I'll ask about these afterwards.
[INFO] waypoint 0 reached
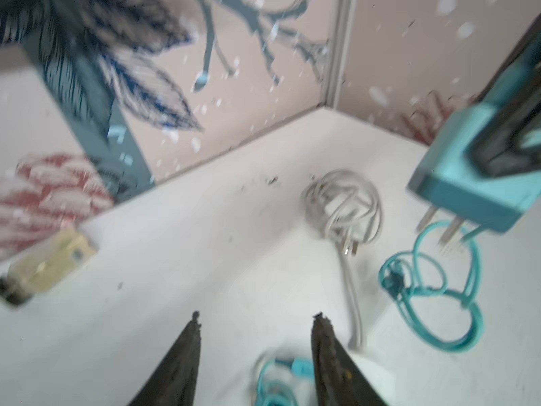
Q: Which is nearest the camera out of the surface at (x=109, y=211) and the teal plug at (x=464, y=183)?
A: The teal plug at (x=464, y=183).
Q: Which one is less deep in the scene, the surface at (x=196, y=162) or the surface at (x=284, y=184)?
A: The surface at (x=284, y=184).
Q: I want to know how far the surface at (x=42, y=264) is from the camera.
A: 277 mm.
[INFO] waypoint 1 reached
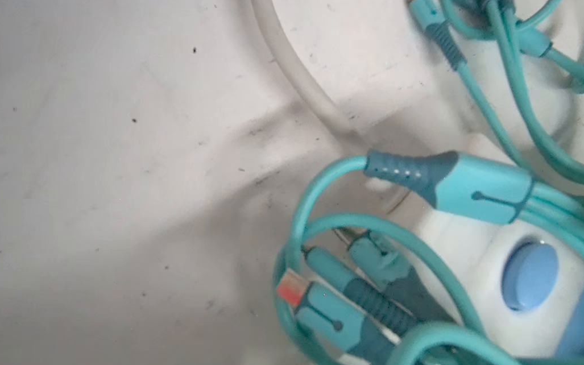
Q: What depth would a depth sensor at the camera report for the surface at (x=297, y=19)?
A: 137 mm.
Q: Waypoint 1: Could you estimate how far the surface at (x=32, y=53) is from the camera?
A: 123 mm.
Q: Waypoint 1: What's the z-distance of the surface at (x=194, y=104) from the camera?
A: 126 mm.
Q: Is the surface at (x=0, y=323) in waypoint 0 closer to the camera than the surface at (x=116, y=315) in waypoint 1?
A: No.
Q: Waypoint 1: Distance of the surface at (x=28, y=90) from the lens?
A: 120 mm.
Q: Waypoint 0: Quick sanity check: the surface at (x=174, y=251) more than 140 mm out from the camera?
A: Yes.
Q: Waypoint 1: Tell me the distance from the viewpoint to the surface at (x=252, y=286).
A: 117 mm.
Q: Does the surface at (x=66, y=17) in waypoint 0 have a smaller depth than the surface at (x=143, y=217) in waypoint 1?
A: No.
